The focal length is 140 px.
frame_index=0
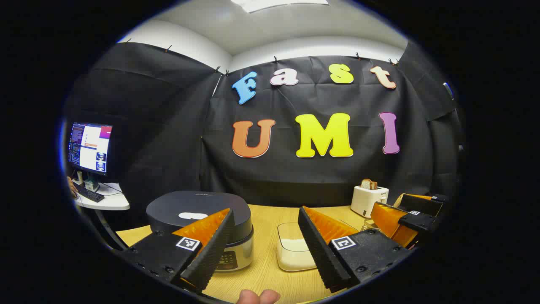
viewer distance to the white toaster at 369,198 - 17.6 inches
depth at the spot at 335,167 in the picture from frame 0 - 26.2 inches
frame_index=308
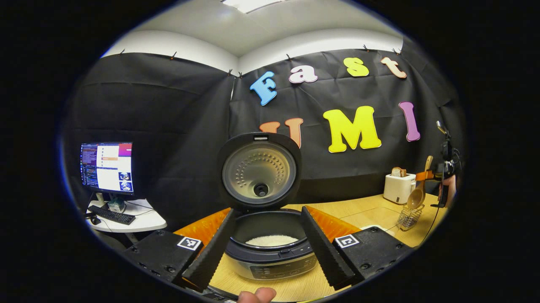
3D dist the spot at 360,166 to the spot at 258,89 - 38.1 inches
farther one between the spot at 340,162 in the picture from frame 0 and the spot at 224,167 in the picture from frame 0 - the spot at 224,167 in the picture from frame 0
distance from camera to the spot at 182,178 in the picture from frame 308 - 29.9 inches
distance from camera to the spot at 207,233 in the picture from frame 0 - 3.3 inches
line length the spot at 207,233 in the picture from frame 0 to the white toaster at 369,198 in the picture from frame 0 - 25.2 inches
